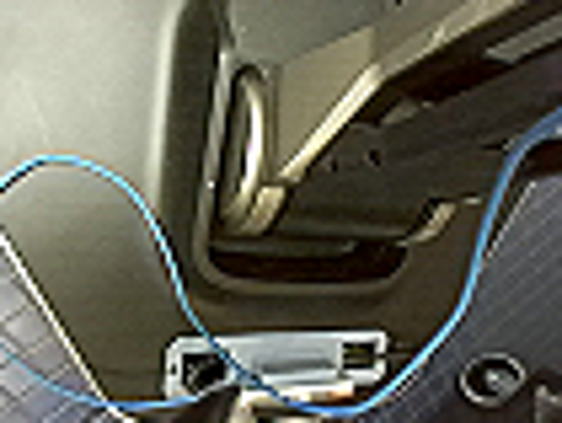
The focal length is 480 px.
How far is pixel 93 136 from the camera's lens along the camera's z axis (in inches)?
13.78

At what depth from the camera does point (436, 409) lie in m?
1.058

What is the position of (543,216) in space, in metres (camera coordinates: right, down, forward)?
(0.600, 0.012, 1.080)

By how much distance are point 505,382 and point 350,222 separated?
2.804 ft

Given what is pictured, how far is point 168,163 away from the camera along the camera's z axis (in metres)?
0.368

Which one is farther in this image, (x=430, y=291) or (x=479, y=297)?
(x=479, y=297)

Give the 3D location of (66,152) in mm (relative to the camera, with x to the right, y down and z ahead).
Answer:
(-151, -42, 343)

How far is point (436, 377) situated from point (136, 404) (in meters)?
0.833

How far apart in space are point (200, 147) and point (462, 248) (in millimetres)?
313

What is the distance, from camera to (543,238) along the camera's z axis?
1.096m

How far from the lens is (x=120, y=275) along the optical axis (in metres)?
0.367

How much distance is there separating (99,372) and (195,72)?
0.240 metres

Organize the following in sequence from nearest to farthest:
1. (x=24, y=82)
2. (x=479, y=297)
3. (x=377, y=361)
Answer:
1. (x=24, y=82)
2. (x=377, y=361)
3. (x=479, y=297)

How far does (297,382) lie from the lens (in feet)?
1.344

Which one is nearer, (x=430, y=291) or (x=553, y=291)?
(x=430, y=291)

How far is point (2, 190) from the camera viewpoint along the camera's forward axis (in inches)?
12.79

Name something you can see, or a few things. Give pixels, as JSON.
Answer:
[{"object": "loose blue cable", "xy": [56, 157]}]

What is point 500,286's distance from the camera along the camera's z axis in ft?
3.505
